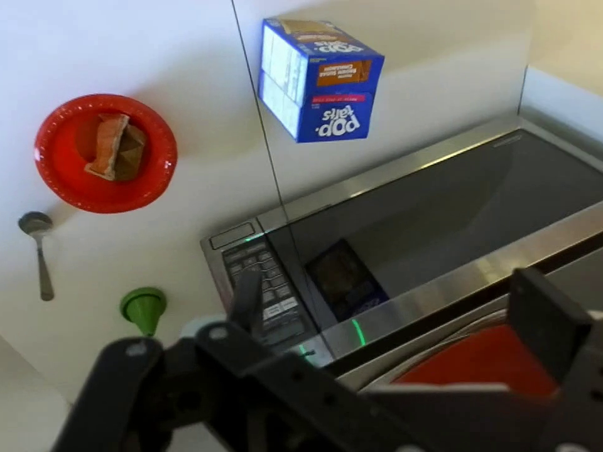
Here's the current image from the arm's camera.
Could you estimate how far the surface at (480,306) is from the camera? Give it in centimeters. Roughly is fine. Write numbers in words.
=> Fifty-four centimetres
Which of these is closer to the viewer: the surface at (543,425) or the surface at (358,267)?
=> The surface at (543,425)
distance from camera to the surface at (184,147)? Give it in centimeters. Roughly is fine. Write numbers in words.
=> Sixty centimetres
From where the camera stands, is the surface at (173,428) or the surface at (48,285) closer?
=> The surface at (173,428)
